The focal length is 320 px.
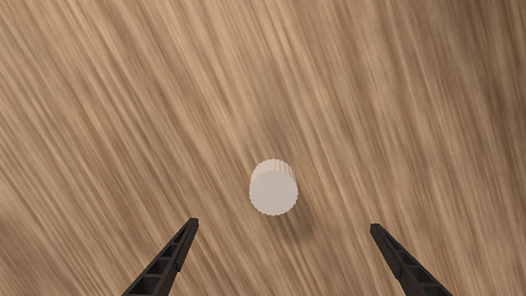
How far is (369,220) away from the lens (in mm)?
249

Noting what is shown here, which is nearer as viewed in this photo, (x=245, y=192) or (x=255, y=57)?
(x=255, y=57)

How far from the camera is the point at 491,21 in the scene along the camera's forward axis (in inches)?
8.23

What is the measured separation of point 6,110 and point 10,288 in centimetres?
15.5

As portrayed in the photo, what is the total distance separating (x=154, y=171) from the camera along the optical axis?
0.243 m

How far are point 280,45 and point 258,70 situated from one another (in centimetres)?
2.2

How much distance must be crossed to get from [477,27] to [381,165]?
0.109 meters

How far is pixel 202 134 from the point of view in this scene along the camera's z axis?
0.769 ft

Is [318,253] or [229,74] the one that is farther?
[318,253]

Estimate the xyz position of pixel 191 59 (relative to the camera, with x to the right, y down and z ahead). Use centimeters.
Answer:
(-4.9, -6.1, 22.0)

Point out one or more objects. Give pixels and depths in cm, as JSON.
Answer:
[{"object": "cap", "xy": [273, 187], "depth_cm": 21.7}]

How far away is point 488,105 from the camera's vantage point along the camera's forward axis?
22.3 cm

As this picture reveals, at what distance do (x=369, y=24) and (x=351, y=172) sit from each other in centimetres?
10.3

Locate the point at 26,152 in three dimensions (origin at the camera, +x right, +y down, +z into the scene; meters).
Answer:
(-0.177, 0.003, 0.241)

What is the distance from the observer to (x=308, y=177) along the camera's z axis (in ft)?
0.790

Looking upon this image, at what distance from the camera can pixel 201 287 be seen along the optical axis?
0.269 meters

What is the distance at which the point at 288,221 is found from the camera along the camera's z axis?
25.1 centimetres

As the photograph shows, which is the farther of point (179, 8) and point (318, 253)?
point (318, 253)
